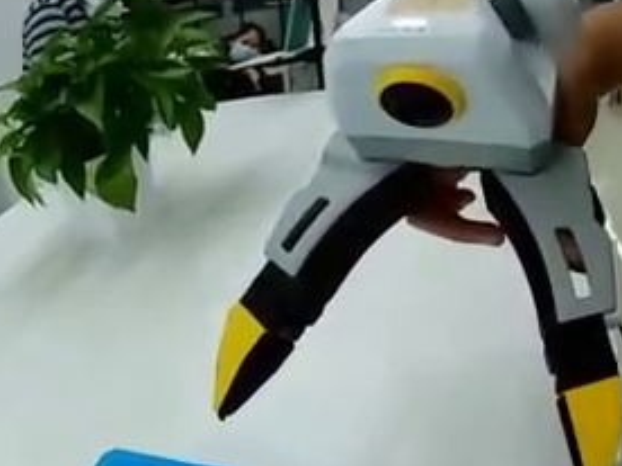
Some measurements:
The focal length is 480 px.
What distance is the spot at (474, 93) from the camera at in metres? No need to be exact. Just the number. 0.13
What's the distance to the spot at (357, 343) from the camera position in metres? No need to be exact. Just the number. 0.36
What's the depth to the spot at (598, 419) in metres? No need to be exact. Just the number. 0.13
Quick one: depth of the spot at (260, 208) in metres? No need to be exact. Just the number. 0.67
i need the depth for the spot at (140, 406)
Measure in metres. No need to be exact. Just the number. 0.34
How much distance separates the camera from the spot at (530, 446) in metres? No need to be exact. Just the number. 0.24
